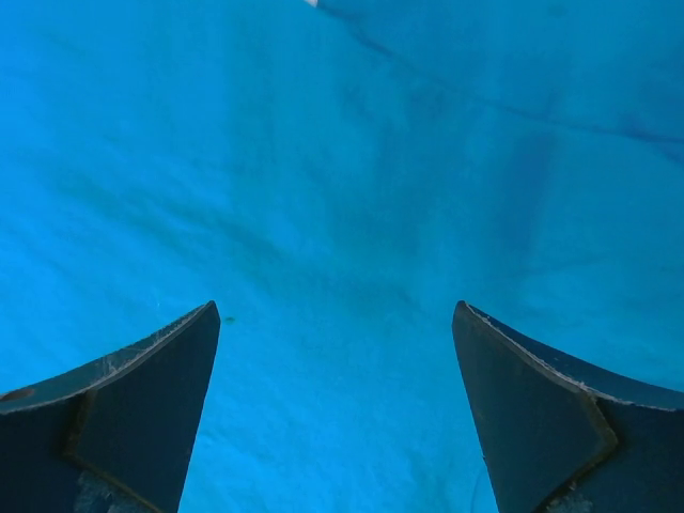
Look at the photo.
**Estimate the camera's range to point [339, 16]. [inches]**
Close to 7.3 in.

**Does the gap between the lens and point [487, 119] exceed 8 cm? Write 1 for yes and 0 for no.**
1

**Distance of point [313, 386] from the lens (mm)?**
It's roughly 230 mm from the lens.

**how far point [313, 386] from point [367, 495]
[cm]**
~7.2 cm

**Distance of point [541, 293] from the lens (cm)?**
Looks like 18.7 cm.

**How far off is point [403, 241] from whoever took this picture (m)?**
Around 0.199 m.

